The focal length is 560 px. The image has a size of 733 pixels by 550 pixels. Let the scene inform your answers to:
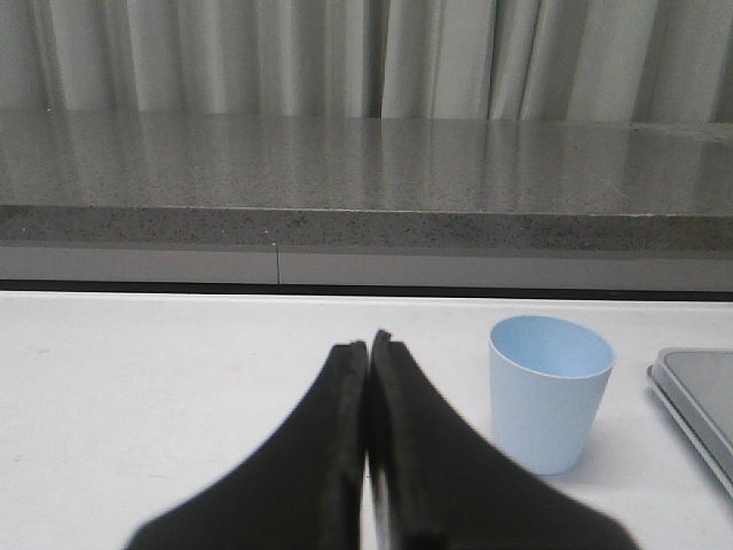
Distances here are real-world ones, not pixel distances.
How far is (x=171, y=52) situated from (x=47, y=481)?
0.945 m

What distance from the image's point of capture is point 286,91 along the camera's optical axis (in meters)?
1.113

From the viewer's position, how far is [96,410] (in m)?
0.414

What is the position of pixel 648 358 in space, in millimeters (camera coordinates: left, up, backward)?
(-246, -95, -495)

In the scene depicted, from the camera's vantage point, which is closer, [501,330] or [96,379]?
[501,330]

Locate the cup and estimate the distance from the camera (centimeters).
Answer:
(548,393), 33.4 centimeters

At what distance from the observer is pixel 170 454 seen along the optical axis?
37.5 centimetres

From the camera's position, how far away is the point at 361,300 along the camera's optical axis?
1.921ft

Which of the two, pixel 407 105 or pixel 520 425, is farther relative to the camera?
pixel 407 105

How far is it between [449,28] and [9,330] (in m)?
0.893

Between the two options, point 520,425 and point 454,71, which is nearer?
point 520,425

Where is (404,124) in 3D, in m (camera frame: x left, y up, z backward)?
(-0.071, 0.236, -1.058)

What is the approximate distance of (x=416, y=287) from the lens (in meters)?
0.601

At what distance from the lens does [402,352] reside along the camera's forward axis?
4.48 inches

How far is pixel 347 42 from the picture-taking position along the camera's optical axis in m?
1.088

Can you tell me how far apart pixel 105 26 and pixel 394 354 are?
3.930ft

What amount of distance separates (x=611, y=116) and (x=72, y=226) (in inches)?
40.17

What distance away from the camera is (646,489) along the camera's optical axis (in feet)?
1.160
